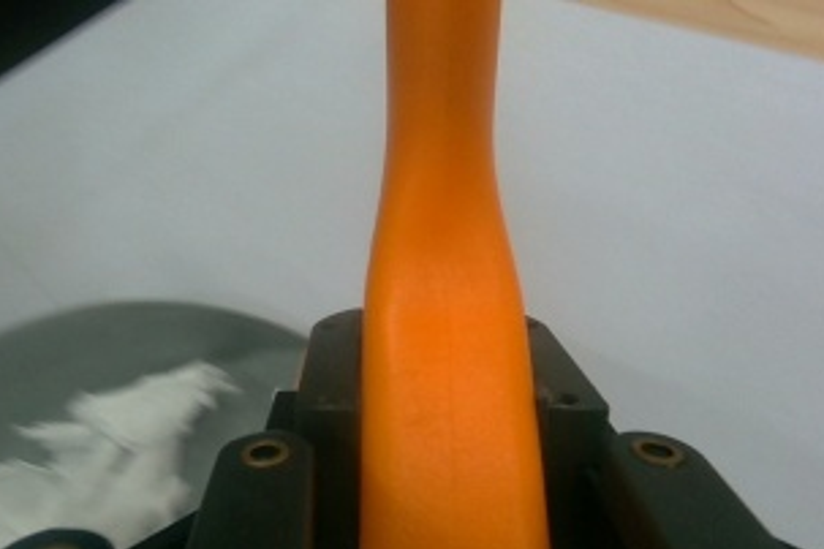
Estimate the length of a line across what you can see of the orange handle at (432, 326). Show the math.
Real size: about 2.2 cm
Endpoints: (365, 326), (523, 326)
Size in pixels = 523 - 365 = 158 px
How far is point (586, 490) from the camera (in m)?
0.078
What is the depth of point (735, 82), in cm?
26.1
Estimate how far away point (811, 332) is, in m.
0.190
